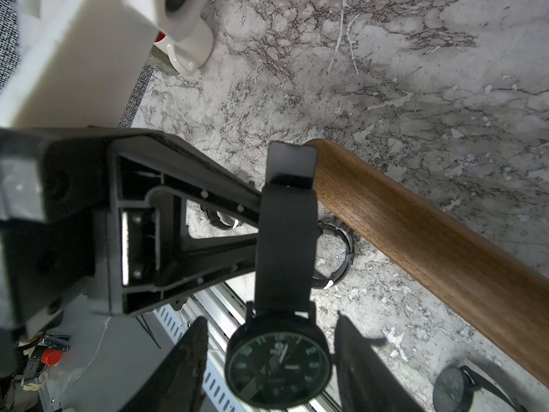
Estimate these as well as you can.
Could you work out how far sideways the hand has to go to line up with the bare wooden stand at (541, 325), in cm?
Right by 16.1 cm
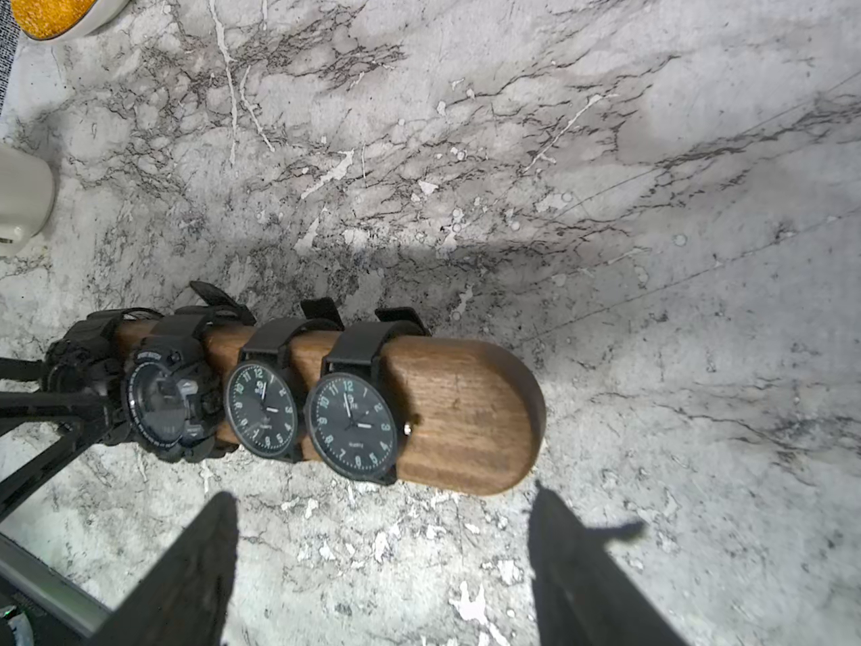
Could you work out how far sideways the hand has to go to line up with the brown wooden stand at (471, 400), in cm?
Right by 3.0 cm
